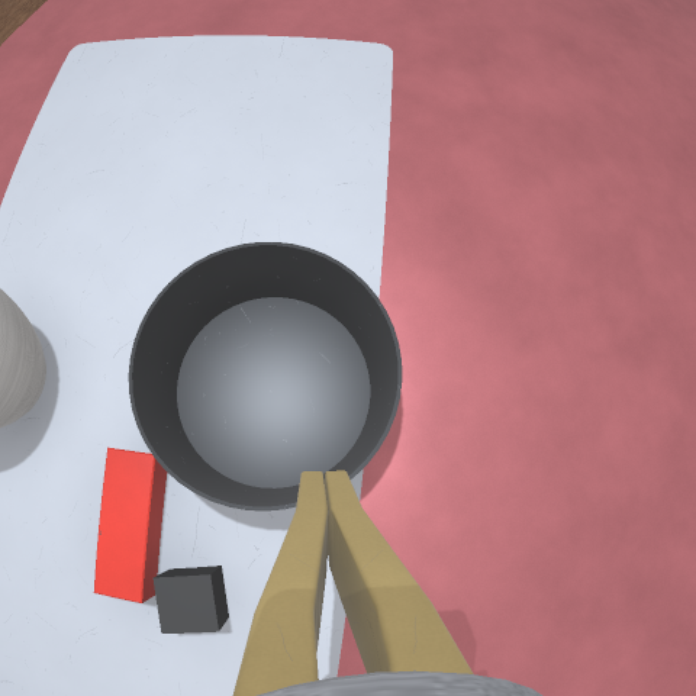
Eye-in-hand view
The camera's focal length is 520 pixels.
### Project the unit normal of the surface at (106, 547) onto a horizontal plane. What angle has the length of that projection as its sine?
~1°

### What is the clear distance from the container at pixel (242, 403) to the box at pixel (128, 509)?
~1 cm

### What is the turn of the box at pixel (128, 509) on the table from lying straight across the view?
~86°

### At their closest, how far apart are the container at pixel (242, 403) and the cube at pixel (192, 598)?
~4 cm

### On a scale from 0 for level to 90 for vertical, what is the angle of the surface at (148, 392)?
~82°

